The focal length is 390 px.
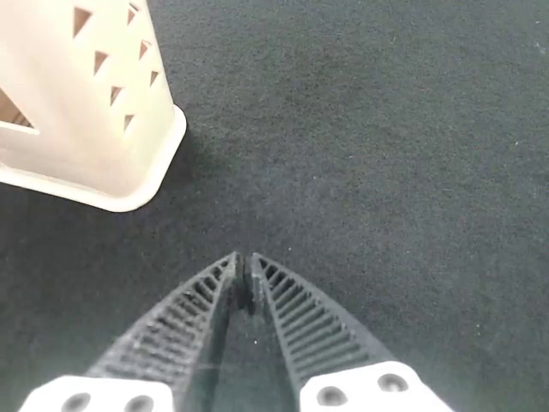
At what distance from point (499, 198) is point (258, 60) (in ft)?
0.491

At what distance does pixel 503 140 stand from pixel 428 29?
0.088 meters

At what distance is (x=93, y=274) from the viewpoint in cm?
17.1

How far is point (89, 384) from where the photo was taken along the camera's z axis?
7.6 cm

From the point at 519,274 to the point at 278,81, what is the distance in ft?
0.508

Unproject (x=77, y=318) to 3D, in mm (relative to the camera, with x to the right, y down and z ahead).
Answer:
(-80, 49, 162)

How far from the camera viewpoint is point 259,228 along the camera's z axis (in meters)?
0.182

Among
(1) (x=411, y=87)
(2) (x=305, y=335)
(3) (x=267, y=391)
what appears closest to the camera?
(2) (x=305, y=335)

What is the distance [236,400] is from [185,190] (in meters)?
0.095

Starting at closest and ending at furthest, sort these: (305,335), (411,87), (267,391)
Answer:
1. (305,335)
2. (267,391)
3. (411,87)

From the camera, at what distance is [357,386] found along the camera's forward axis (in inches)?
3.03

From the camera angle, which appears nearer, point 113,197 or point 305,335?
point 305,335

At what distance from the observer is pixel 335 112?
0.702 ft

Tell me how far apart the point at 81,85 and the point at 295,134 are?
109 mm

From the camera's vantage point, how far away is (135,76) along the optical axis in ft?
0.519

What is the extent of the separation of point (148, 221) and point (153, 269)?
24 millimetres

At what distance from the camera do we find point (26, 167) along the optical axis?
183 mm

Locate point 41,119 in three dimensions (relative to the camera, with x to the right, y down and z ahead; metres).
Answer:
(-0.080, -0.028, 0.137)

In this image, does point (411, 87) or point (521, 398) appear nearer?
point (521, 398)

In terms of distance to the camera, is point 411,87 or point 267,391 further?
point 411,87

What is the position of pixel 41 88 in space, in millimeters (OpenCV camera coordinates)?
(-71, -35, 123)

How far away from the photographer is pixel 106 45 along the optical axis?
0.136 metres

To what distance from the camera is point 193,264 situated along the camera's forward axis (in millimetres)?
173
